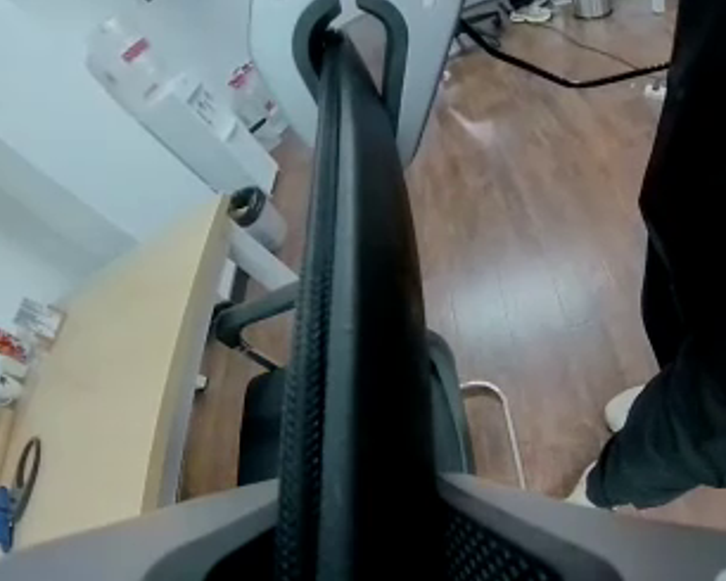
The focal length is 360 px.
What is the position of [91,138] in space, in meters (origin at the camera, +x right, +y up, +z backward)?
(-1.118, 0.628, -1.204)

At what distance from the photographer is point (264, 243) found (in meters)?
1.872

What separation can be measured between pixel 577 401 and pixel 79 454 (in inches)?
45.73

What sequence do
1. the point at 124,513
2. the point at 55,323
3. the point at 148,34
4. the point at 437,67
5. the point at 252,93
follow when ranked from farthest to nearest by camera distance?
the point at 252,93 → the point at 148,34 → the point at 55,323 → the point at 124,513 → the point at 437,67

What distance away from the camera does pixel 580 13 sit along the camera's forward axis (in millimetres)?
1675

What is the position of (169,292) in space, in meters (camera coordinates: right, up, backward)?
(-0.355, -0.004, -0.611)

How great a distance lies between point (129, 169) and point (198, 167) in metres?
0.655

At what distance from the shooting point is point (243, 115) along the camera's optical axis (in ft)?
8.362

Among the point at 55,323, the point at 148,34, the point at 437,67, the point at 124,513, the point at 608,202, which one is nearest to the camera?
the point at 437,67

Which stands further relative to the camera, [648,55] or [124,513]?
[648,55]

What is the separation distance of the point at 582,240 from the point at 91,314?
58.37 inches

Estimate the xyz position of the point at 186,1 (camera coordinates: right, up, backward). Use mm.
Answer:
(-1429, 2339, -2249)

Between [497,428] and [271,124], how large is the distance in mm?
2557

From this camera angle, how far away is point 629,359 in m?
0.830

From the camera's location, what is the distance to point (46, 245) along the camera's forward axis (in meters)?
1.179

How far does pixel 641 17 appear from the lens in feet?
4.741

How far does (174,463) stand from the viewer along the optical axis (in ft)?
1.543

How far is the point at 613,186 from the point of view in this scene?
1.092 metres

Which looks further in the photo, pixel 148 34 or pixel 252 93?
pixel 252 93

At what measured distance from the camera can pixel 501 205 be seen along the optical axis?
4.262 feet

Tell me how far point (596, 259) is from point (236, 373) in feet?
4.998

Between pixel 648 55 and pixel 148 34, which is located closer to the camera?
pixel 648 55

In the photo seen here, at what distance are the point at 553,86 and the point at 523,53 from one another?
450mm
